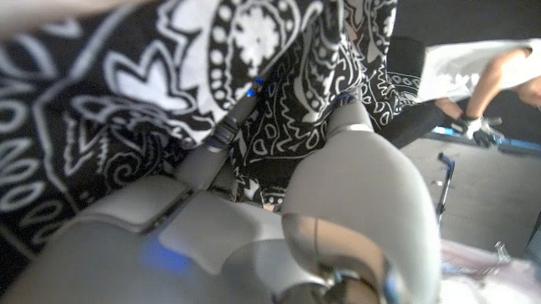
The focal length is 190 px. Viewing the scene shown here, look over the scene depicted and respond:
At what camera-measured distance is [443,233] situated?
5.246 feet

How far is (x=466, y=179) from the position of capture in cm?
155.2
